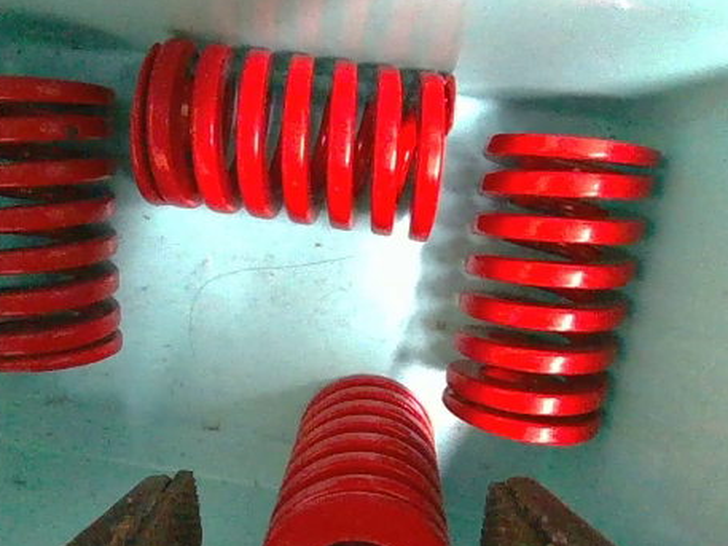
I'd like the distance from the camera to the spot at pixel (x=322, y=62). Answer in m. 0.108 m
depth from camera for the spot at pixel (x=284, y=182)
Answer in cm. 10.2 cm
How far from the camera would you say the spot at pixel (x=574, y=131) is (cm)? 12.2 cm
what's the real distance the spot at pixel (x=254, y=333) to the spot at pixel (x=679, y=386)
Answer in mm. 81 mm
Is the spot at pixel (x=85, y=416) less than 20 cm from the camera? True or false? true
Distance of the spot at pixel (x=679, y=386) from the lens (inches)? 3.8 in
